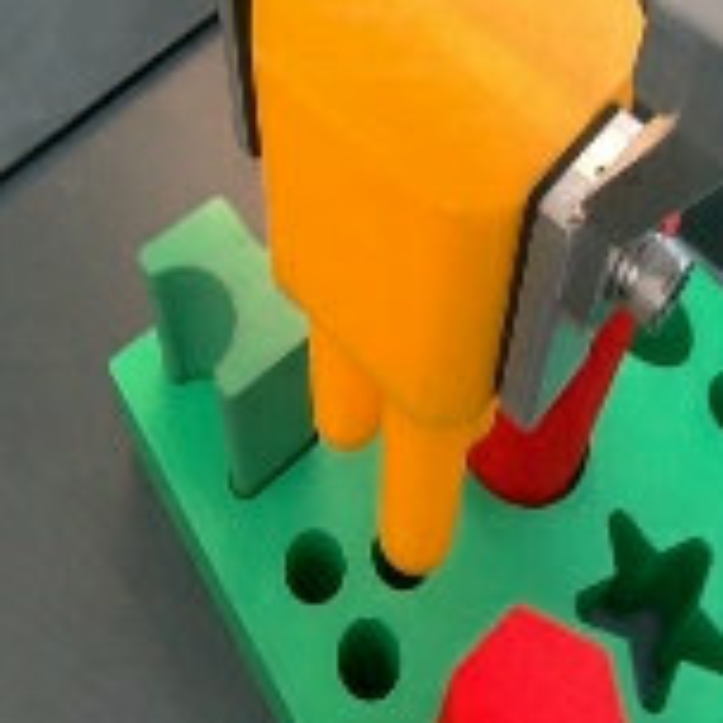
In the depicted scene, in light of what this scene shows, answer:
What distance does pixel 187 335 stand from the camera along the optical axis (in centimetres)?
28.0

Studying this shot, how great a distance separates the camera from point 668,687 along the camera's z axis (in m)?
0.254

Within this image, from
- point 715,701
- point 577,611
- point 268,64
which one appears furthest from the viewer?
point 577,611

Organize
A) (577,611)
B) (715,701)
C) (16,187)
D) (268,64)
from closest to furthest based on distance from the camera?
1. (268,64)
2. (715,701)
3. (577,611)
4. (16,187)

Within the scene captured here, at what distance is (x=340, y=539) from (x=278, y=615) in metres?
0.030

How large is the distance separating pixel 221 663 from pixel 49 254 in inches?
7.51

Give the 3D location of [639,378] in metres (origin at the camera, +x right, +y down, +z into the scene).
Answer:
(0.114, 0.005, 0.303)

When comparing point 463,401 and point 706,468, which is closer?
point 463,401

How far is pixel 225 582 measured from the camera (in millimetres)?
260

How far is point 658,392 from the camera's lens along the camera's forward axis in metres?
0.301

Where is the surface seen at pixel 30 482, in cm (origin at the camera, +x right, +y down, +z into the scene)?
(-14.7, 4.0, 32.8)

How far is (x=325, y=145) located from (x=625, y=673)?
0.193m

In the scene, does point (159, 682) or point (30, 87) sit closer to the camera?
point (159, 682)

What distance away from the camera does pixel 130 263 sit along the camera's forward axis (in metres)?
0.384

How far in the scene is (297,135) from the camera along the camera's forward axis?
12.5cm

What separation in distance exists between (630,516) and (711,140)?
8.04 inches

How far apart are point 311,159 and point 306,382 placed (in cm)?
13.9

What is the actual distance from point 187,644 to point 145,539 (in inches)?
1.61

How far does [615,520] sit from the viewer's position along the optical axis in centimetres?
28.1

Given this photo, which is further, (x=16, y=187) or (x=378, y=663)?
(x=16, y=187)

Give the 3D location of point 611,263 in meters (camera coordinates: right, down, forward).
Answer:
(0.037, -0.011, 0.110)

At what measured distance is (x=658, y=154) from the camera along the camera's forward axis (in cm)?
9.6

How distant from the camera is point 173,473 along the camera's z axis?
0.278m
